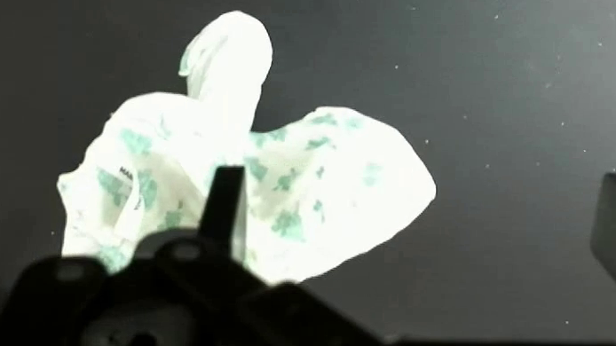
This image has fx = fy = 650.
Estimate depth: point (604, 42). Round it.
42 cm.
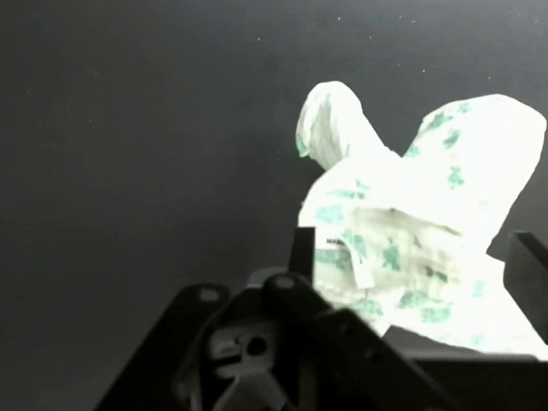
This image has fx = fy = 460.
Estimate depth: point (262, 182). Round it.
41 cm.
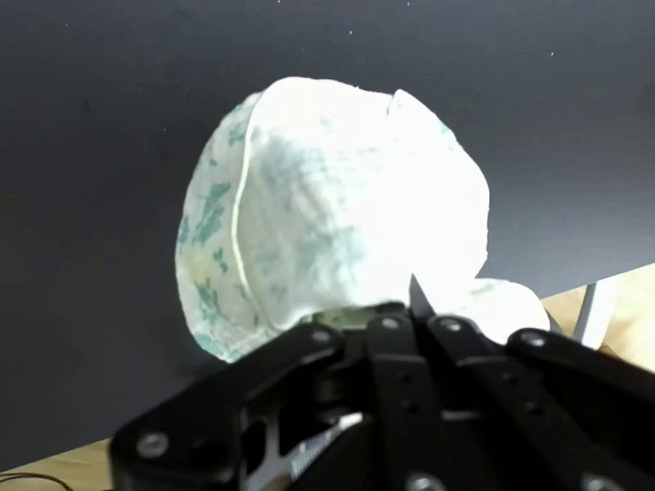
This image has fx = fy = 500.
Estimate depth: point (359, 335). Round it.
13 cm.
